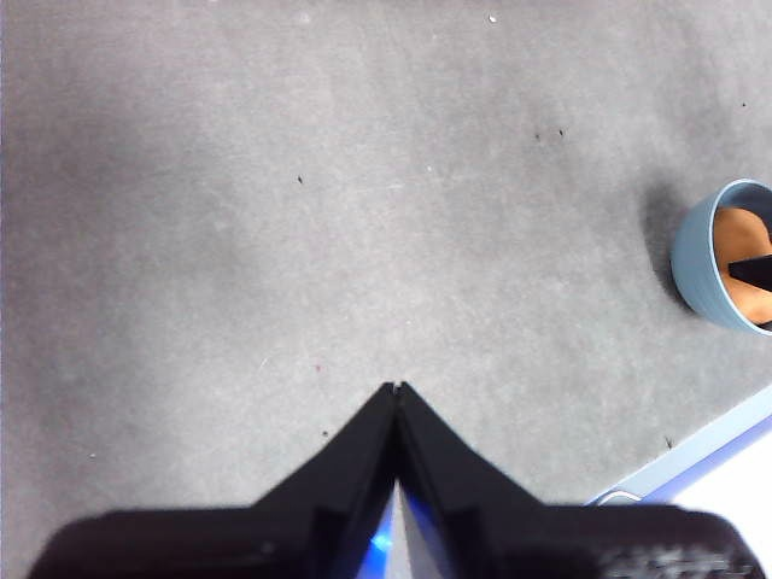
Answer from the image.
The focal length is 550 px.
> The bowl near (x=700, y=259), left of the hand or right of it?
The bowl near (x=700, y=259)? right.
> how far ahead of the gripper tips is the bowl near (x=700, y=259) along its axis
Approximately 276 millimeters.
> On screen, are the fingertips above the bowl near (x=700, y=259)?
No.
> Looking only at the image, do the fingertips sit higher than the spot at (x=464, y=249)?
No.
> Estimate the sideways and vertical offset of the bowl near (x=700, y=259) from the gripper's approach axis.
It's 220 millimeters right and 48 millimeters down.
